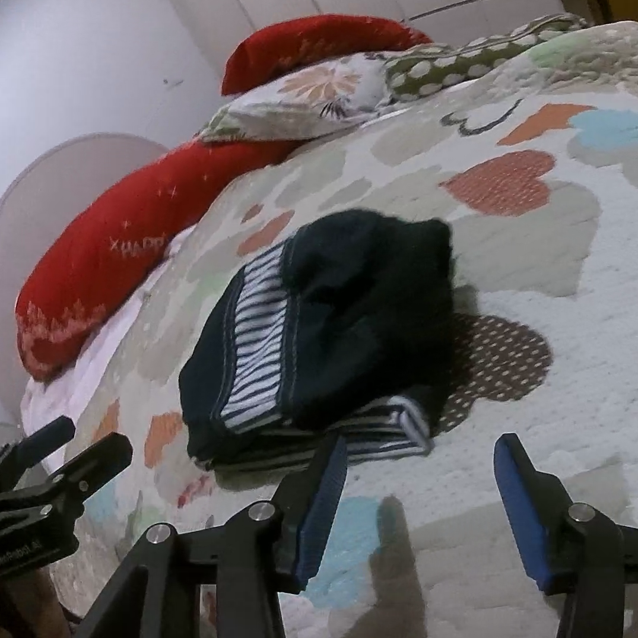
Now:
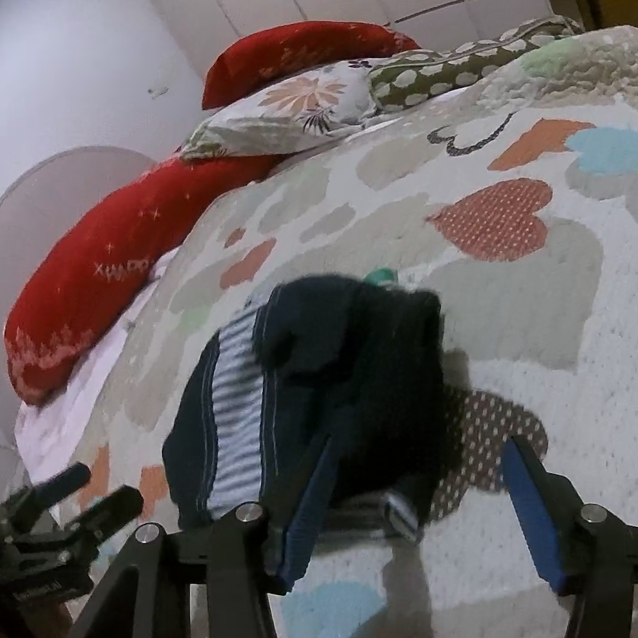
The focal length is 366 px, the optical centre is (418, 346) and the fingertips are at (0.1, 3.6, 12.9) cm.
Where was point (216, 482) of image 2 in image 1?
[233, 394]
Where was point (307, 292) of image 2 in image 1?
[331, 225]
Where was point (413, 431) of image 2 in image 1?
[426, 341]
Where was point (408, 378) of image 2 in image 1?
[423, 290]
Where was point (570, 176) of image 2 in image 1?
[572, 148]
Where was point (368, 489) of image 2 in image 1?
[381, 394]
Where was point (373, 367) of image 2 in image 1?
[392, 281]
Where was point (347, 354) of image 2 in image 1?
[367, 273]
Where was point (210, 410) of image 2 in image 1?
[232, 333]
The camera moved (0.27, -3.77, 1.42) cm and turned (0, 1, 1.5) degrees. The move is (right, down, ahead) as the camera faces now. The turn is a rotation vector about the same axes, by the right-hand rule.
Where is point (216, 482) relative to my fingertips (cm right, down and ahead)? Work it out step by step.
Match in image 1: (233, 394)
Lens distortion: too large to triangulate
Depth by eye ≈ 14.4 cm
Right of the camera ≈ -9.5 cm
Down from the camera ≈ 6.4 cm
Offset = (right, down, depth) - fingertips = (-9.5, 6.4, 14.4) - (0.1, 3.6, 12.9) = (-9.6, 2.8, 1.5) cm
Would closing now pinch that exact spot? no
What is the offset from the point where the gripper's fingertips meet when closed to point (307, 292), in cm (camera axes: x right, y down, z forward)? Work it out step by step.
Match in image 1: (331, 225)
Lens distortion: too large to triangulate
Depth by eye ≈ 16.8 cm
Right of the camera ≈ -5.3 cm
Down from the camera ≈ -2.5 cm
Offset = (right, down, depth) - fingertips = (-5.3, -2.5, 16.8) - (0.1, 3.6, 12.9) = (-5.4, -6.1, 3.9) cm
Would closing now pinch that exact spot? no
